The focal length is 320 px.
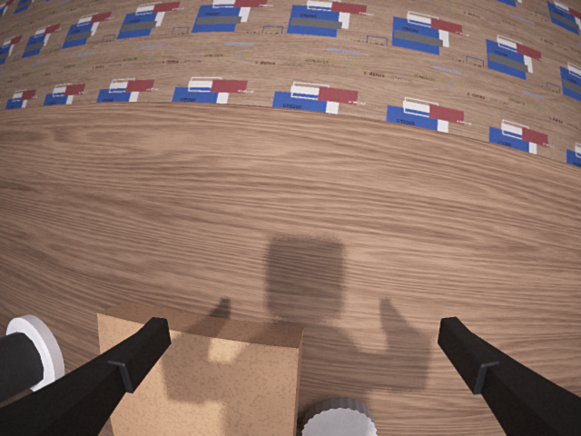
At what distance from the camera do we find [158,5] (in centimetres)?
97.1

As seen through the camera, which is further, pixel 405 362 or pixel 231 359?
pixel 405 362

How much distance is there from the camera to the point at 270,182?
0.794 feet

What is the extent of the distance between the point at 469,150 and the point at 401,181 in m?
0.065

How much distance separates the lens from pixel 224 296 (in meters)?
0.244

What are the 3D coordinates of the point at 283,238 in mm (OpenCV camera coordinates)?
(-5, 15, 240)

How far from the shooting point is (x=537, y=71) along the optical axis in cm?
81.4

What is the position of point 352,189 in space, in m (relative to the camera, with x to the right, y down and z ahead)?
(0.046, -0.021, 0.235)

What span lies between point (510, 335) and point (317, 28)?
0.987 meters

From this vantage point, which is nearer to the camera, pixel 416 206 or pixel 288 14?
pixel 416 206

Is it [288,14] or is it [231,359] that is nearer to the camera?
[231,359]

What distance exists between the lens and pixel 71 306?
0.261m

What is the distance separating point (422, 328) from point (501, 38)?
112.7 centimetres

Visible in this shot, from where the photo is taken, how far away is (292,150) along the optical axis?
241 mm

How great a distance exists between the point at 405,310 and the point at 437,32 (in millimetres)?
1006

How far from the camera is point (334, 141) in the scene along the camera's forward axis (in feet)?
0.779

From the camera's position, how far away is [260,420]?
0.631ft
